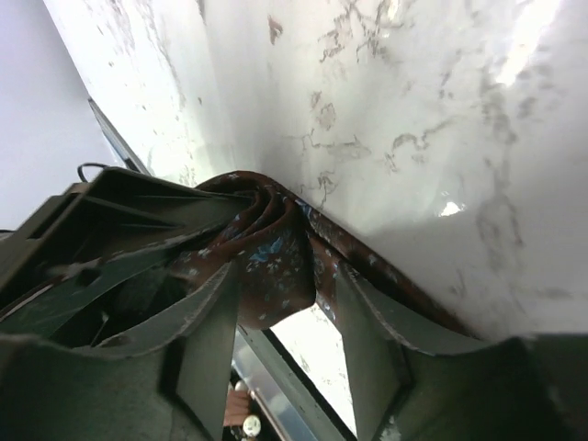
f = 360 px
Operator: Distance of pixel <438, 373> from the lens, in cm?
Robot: 4.6 cm, roughly.
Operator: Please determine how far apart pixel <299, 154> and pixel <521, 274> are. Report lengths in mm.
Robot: Approximately 90 mm.
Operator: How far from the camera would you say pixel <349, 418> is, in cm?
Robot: Maybe 28.9 cm.
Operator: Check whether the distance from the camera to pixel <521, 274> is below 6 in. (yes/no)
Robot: Yes
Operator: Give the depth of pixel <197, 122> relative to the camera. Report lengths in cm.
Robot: Around 23.7 cm.
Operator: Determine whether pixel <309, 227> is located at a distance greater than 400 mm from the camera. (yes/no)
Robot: No
